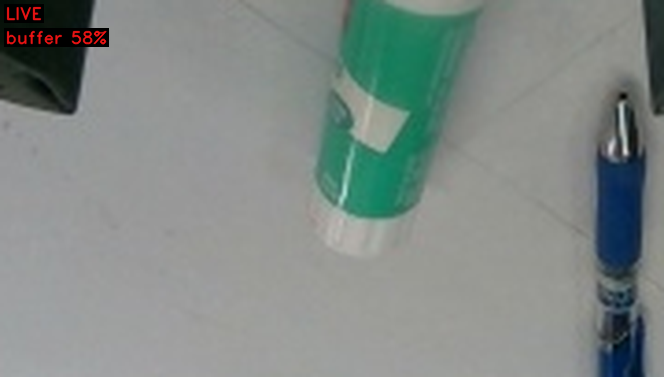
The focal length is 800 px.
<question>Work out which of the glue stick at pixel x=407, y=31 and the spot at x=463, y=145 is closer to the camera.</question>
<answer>Pretty sure it's the glue stick at pixel x=407, y=31.</answer>
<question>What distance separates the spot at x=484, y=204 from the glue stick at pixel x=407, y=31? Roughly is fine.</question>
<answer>~8 cm</answer>
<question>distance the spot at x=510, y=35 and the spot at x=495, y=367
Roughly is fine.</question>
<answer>~14 cm</answer>
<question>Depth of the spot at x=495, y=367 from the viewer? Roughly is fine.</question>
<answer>Maybe 26 cm.</answer>
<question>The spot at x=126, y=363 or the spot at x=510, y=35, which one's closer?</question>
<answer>The closer one is the spot at x=510, y=35.</answer>
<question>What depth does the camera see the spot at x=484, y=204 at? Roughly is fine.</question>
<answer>Somewhere near 21 cm.</answer>
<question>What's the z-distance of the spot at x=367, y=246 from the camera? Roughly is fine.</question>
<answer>It's roughly 18 cm from the lens.</answer>
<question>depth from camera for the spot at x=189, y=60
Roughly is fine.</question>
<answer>The camera is 18 cm from the spot at x=189, y=60.</answer>
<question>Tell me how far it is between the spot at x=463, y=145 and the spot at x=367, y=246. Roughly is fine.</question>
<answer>Straight line: 3 cm.</answer>
